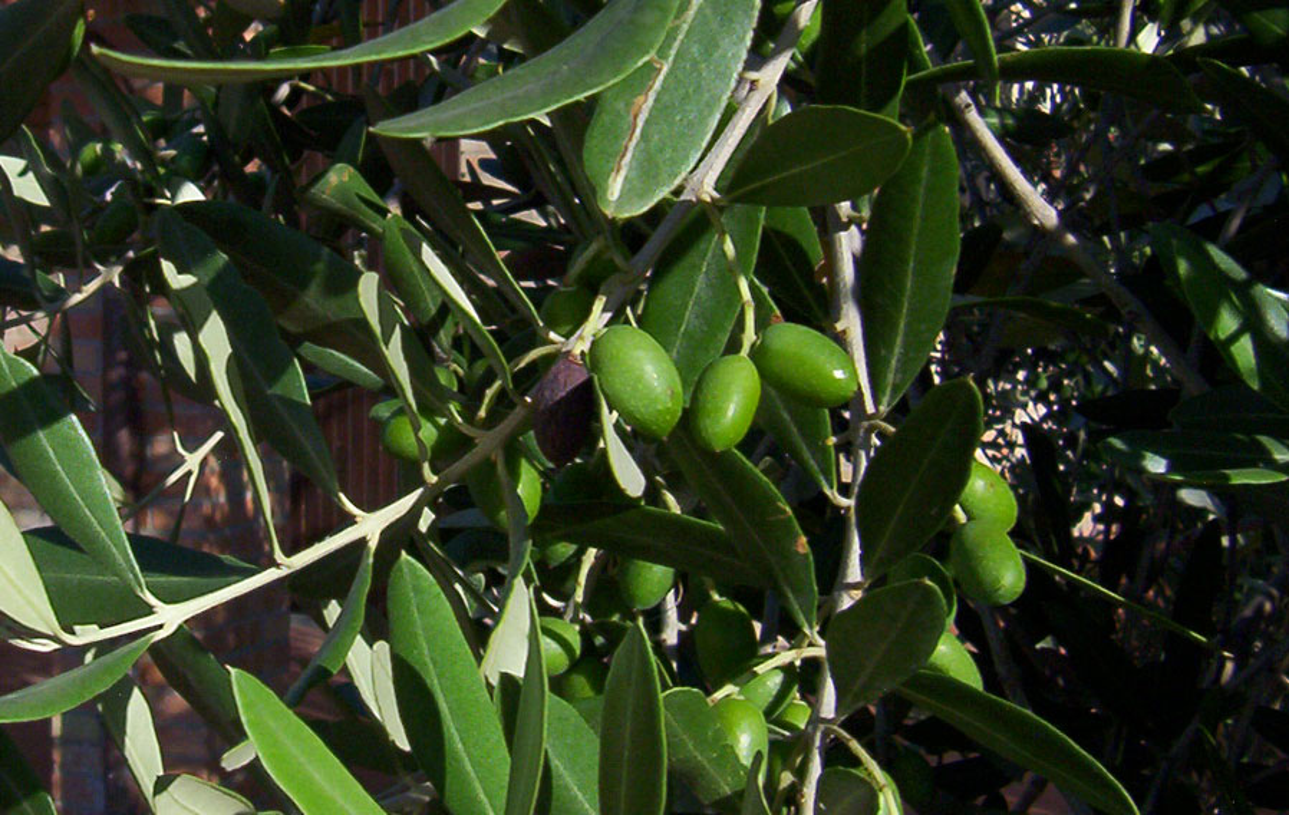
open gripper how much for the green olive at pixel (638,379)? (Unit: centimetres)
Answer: 1.2 centimeters
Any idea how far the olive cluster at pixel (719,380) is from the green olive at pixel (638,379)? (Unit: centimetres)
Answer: 1.7 centimeters
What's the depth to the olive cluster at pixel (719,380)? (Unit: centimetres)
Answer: 30.4 centimeters
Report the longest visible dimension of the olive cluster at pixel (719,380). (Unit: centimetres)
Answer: 4.1 centimeters
